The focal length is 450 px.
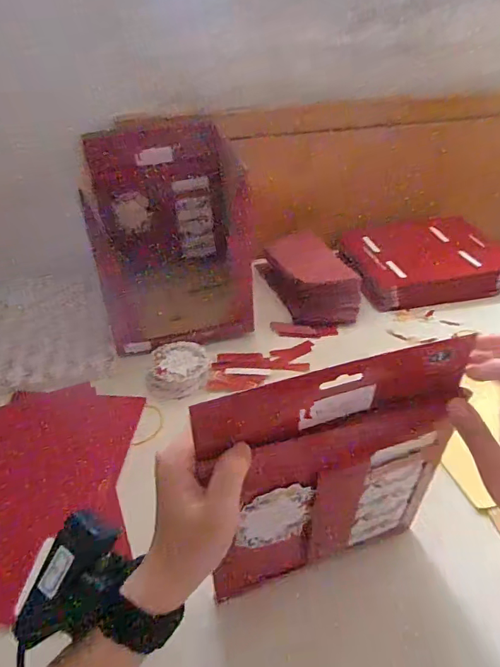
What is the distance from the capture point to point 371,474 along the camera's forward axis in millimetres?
337

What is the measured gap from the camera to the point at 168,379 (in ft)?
1.831

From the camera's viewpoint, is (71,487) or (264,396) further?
(71,487)

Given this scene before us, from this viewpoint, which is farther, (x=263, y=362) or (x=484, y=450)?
(x=263, y=362)

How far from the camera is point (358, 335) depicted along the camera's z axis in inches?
26.43

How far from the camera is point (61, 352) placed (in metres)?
0.620

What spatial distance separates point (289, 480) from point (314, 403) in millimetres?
59

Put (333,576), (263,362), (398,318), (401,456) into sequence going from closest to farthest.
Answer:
(401,456), (333,576), (263,362), (398,318)

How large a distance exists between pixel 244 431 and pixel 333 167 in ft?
2.297

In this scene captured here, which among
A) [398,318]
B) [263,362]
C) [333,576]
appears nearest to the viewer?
[333,576]

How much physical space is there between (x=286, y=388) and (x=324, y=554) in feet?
0.661

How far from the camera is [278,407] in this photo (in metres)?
0.285

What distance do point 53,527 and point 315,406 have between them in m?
0.251

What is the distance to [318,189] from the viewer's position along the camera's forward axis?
0.833 metres

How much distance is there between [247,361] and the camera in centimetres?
63.2

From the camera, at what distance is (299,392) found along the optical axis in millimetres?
289

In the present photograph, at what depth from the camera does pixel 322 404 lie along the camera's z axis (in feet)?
0.970

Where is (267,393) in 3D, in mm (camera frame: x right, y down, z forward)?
(11, 38, 284)

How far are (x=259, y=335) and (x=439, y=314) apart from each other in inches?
11.80

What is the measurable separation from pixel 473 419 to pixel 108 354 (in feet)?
1.550

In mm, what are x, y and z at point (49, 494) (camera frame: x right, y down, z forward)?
(-175, 140, 393)

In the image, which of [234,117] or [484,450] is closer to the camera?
[484,450]

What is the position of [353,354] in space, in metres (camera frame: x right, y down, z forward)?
(0.147, 0.029, 0.639)
